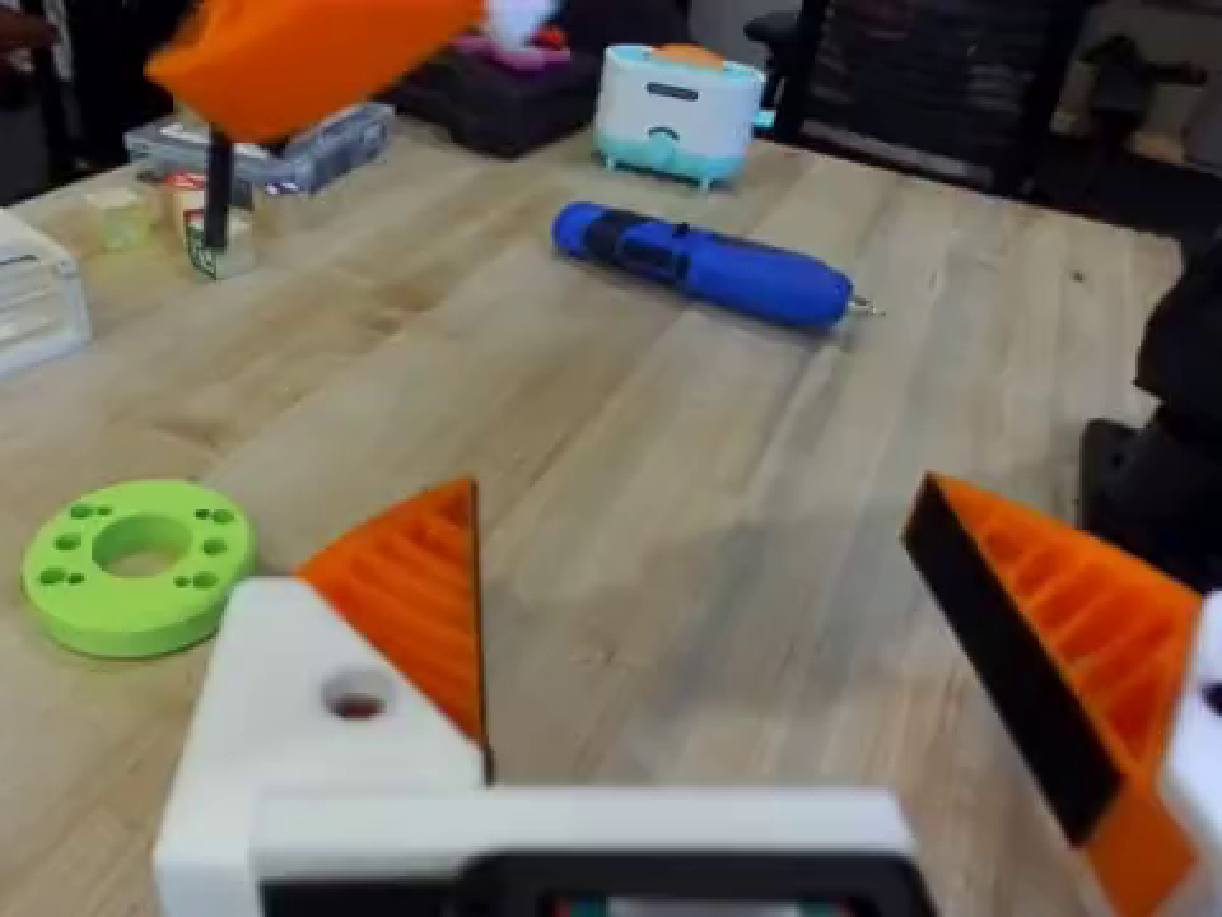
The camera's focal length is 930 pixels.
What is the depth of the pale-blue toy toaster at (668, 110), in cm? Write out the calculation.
Real size ~ 12.4 cm
Edges: (602, 95), (749, 128)
Size in pixels = sqrt((749 - 602)**2 + (128 - 95)**2) = 151 px
Depth = focal length * real size / size in pixels = 930 * 12.4 / 151 = 76.4 cm
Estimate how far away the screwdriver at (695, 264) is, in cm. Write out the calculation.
Real size ~ 23.2 cm
Edges: (554, 229), (880, 311)
Size in pixels = sqrt((880 - 554)**2 + (311 - 229)**2) = 336 px
Depth = focal length * real size / size in pixels = 930 * 23.2 / 336 = 64.2 cm
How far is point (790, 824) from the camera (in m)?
0.10
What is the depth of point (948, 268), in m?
0.71
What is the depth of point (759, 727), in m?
0.35
